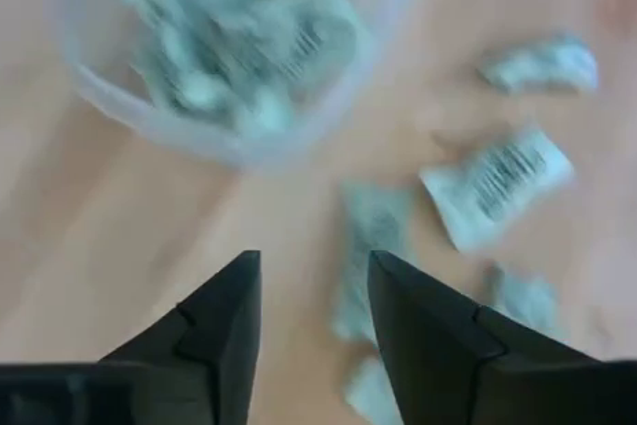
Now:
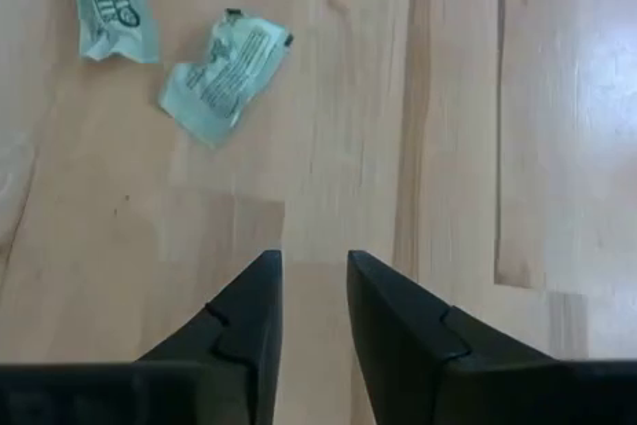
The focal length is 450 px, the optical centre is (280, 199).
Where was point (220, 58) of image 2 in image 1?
hidden
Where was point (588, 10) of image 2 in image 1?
out of view
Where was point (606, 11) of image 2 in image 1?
out of view
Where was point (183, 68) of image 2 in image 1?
hidden
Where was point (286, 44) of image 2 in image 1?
hidden
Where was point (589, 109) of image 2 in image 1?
out of view
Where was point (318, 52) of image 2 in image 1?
hidden
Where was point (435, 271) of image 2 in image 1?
out of view
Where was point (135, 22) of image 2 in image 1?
hidden
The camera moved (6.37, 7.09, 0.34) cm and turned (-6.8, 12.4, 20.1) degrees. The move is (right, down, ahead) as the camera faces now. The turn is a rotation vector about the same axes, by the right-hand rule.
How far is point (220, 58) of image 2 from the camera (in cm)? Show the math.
In image 1: hidden, so can't triangulate
Depth by eye ≈ 16.3 cm
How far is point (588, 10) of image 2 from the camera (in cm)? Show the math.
In image 1: out of view, so can't triangulate
Depth by eye ≈ 21.3 cm
